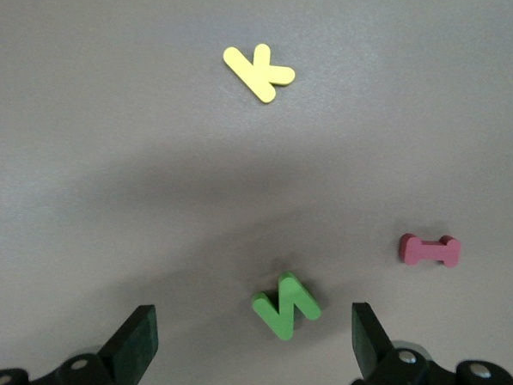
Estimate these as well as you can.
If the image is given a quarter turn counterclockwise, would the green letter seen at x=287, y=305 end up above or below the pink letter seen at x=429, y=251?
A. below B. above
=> A
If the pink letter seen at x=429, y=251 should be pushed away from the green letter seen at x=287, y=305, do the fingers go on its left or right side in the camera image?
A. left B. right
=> A
